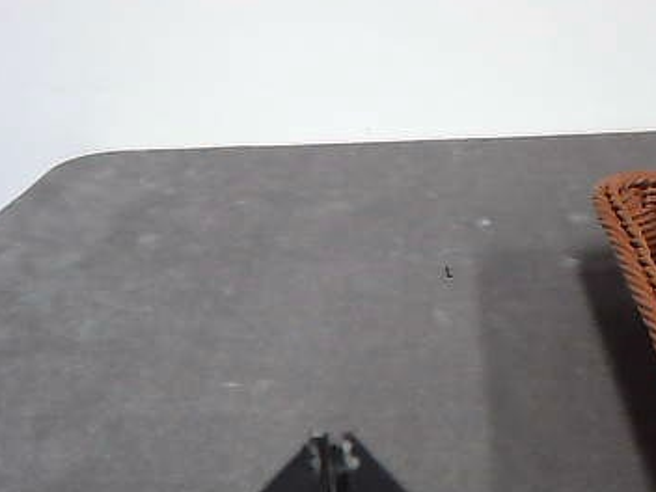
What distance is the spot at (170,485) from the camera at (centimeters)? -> 34.7 cm
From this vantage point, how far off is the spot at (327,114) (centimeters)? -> 76.6 cm
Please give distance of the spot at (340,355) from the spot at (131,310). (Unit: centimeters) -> 13.7 cm
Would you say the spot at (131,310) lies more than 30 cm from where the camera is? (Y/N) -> Y
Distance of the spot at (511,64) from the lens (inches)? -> 29.0 in
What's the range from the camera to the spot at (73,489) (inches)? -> 13.7 in
